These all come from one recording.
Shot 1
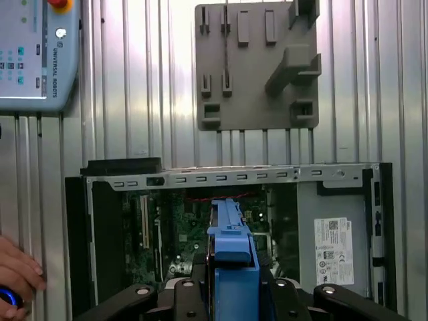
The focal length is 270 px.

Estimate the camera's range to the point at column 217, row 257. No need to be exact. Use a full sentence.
In camera coordinates, the point at column 217, row 257 has a depth of 130 millimetres.
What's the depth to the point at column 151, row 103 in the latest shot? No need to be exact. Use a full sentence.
In camera coordinates, the point at column 151, row 103 in the latest shot has a depth of 466 millimetres.
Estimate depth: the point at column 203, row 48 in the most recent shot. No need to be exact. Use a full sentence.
The distance from the camera to the point at column 203, row 48 in the most recent shot is 457 millimetres.
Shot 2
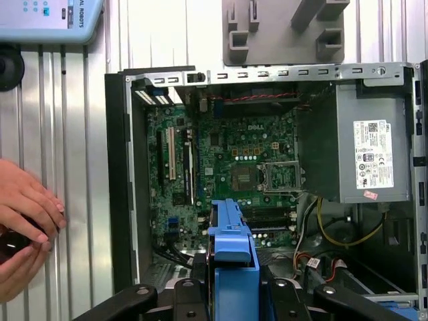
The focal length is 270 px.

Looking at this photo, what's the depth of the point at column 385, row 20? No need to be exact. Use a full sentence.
The depth at the point at column 385, row 20 is 458 millimetres.
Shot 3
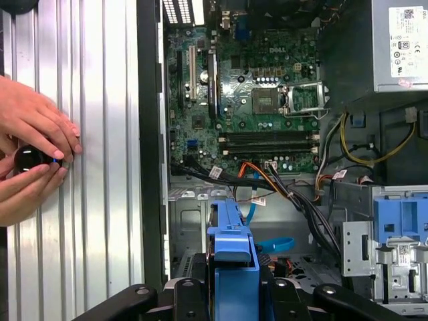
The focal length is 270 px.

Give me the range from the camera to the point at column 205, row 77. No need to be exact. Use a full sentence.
From the viewpoint of this photo, the point at column 205, row 77 is 428 millimetres away.
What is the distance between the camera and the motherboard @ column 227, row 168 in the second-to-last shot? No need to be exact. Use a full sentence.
From the look of it, the motherboard @ column 227, row 168 in the second-to-last shot is 443 millimetres from the camera.
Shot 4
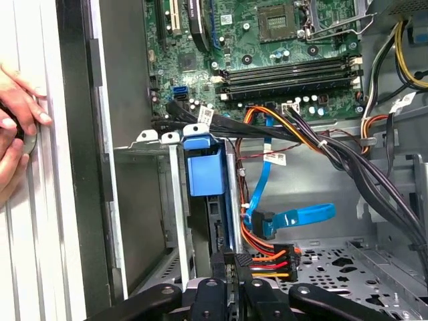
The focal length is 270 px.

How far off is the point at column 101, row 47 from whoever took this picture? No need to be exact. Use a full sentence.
The photo places the point at column 101, row 47 at a depth of 174 millimetres.
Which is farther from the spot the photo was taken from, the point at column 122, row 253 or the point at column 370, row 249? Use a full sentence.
Of the point at column 122, row 253 and the point at column 370, row 249, the more distant from the viewpoint is the point at column 370, row 249.
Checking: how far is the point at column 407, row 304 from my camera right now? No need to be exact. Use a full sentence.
The z-distance from the camera to the point at column 407, row 304 is 186 millimetres.
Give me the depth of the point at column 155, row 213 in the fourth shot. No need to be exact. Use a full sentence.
Looking through the camera, the point at column 155, row 213 in the fourth shot is about 311 millimetres away.
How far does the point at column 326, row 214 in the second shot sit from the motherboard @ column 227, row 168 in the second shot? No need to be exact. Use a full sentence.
As the crow flies, the motherboard @ column 227, row 168 in the second shot to the point at column 326, row 214 in the second shot is 187 millimetres.
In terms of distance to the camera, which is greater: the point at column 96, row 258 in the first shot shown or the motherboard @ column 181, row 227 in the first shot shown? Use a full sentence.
Measured from the camera, the farther of the point at column 96, row 258 in the first shot shown and the motherboard @ column 181, row 227 in the first shot shown is the motherboard @ column 181, row 227 in the first shot shown.
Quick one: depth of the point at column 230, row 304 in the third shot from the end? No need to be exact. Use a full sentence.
The distance from the camera to the point at column 230, row 304 in the third shot from the end is 124 millimetres.
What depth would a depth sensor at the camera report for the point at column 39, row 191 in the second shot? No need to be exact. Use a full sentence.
Along the camera's viewing axis, the point at column 39, row 191 in the second shot is 446 millimetres out.
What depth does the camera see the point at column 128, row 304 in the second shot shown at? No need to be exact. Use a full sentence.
The photo places the point at column 128, row 304 in the second shot shown at a depth of 97 millimetres.
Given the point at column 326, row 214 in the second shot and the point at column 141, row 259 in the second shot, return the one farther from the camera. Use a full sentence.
From the camera's viewpoint, the farther of the point at column 326, row 214 in the second shot and the point at column 141, row 259 in the second shot is the point at column 326, row 214 in the second shot.
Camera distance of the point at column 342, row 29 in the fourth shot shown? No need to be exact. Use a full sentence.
The estimated depth of the point at column 342, row 29 in the fourth shot shown from the camera is 293 millimetres.
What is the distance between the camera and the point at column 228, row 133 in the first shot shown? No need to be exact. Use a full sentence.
The point at column 228, row 133 in the first shot shown has a depth from the camera of 463 millimetres.
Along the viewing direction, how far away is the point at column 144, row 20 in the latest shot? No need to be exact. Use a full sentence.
Relative to the camera, the point at column 144, row 20 in the latest shot sits at a depth of 327 millimetres.
